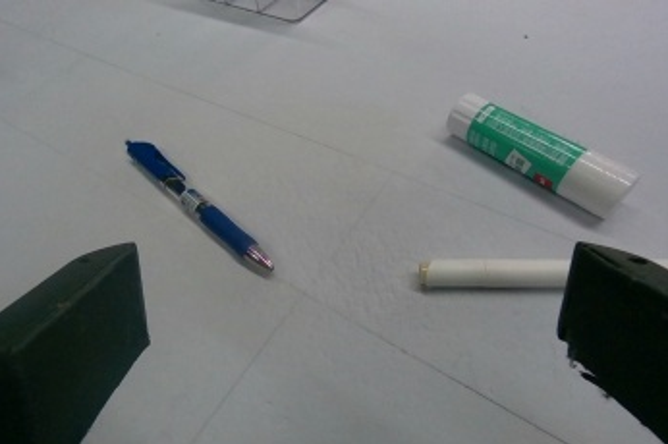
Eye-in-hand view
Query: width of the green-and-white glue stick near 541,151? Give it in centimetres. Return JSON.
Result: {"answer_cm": 2.4}
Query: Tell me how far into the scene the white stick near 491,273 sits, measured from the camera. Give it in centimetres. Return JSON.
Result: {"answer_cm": 19.4}
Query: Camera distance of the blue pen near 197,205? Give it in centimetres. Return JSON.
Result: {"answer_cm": 23.8}
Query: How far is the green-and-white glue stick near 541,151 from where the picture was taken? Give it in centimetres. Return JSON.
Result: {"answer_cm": 21.4}
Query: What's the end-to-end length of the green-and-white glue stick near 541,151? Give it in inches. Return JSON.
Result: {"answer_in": 3.9}
